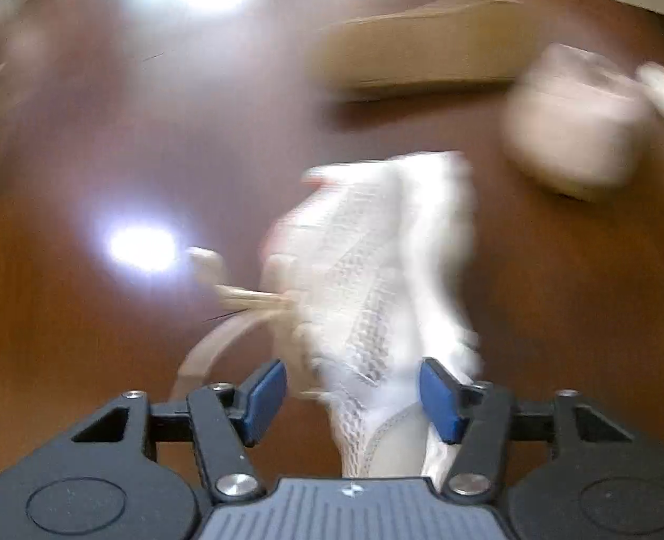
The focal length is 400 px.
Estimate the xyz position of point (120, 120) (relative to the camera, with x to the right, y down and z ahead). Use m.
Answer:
(-0.231, -0.161, 0.363)

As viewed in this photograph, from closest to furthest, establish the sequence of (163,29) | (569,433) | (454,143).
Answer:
(569,433), (454,143), (163,29)

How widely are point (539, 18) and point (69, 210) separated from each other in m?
0.687

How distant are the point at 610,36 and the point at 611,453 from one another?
2.435 ft

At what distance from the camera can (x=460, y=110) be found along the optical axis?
35.1cm

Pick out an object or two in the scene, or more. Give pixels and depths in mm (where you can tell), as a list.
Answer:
- beige knit sneaker [382,270]
- dark wood floor [142,248]: 289 mm

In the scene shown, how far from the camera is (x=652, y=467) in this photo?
49 mm

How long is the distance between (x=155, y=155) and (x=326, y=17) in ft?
0.953

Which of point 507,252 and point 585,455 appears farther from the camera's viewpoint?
point 507,252

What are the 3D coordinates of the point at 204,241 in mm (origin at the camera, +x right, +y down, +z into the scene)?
(-97, -22, 289)

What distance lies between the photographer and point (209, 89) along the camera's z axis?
1.232 ft

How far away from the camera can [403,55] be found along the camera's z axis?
331mm

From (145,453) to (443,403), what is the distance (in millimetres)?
80

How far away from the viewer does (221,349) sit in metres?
0.252

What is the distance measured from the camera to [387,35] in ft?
1.057

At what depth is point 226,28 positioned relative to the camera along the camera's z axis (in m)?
0.439

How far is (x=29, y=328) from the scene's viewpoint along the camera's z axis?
0.846 ft

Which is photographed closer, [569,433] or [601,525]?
[601,525]
